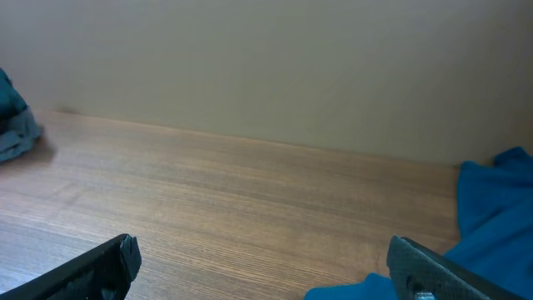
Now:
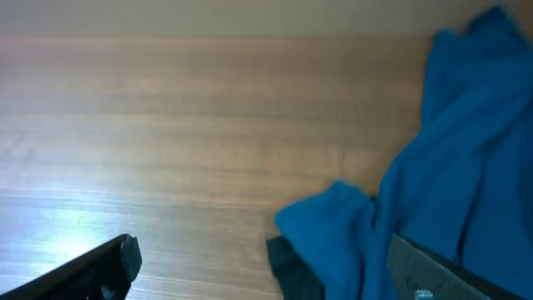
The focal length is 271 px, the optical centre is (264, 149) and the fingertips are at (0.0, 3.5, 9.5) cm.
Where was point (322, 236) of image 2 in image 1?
out of view
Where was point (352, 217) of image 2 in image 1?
out of view
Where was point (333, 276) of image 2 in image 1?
out of view
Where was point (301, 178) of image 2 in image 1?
[333, 266]
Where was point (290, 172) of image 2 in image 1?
[321, 258]
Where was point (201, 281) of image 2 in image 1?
out of view
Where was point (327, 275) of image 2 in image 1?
out of view
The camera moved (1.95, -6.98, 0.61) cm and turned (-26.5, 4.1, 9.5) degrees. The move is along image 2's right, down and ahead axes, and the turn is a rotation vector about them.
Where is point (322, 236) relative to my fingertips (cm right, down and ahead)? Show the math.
Match in image 1: out of view, so can't triangulate
Depth by eye ~ 28.6 cm
Right of the camera = (x - centre x) * depth / focal length = (322 - 264) * 28.6 / 271 = 6.1 cm
Down from the camera = (y - centre y) * depth / focal length = (236 - 149) * 28.6 / 271 = 9.2 cm
From the fingertips = (right, down, depth) - fingertips = (6.1, 9.2, 28.6) - (0.0, 3.5, 9.5) = (6.1, 5.7, 19.1) cm
Would closing now pinch that exact spot? no
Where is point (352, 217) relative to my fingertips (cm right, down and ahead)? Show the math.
Match in image 1: out of view, so can't triangulate
Depth by eye ~ 29.7 cm
Right of the camera ~ 9.8 cm
Down from the camera ~ 7.6 cm
From the fingertips = (right, down, depth) - fingertips = (9.8, 7.6, 29.7) - (0.0, 3.5, 9.5) = (9.8, 4.1, 20.2) cm
Would closing now pinch that exact spot? no
